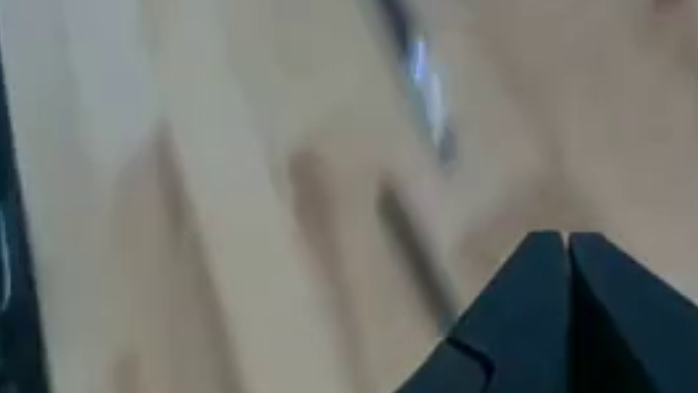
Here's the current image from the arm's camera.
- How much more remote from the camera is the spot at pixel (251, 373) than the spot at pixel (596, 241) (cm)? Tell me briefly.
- Something like 18.2 cm.
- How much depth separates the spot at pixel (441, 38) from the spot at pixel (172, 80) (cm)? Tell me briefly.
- Approximately 9.0 cm.
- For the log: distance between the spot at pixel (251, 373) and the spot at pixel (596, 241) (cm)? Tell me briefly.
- Somewhere around 19.8 cm.
